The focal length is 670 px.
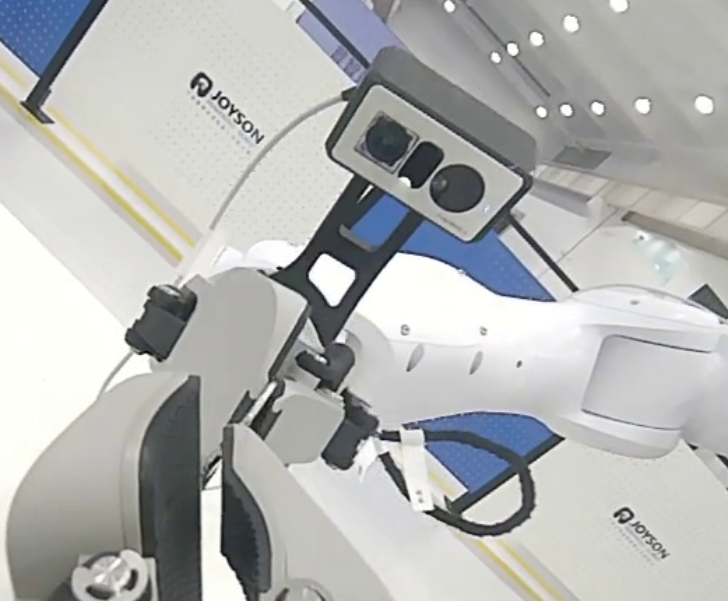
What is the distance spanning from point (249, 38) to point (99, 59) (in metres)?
0.628

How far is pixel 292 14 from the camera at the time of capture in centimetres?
295.2

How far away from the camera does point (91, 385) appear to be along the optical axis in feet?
1.752

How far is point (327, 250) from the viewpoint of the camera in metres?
0.308

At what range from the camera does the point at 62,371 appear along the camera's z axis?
0.510 m

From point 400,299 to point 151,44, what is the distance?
2.768 m

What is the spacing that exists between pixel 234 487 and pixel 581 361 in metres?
0.406

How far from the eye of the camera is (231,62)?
284.6 centimetres

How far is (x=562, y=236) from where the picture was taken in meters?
6.986

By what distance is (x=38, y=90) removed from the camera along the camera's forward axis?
282.8cm

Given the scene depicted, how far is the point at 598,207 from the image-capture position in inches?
276.70

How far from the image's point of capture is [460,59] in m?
7.421

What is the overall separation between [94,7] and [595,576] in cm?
353.7

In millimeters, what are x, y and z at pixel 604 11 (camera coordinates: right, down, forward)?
(2089, -2528, 7040)

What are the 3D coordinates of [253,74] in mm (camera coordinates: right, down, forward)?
(-450, -899, 2862)

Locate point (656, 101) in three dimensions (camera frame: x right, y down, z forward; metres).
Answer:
(2.683, -1.812, 7.353)

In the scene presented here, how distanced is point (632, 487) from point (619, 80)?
513.0 cm
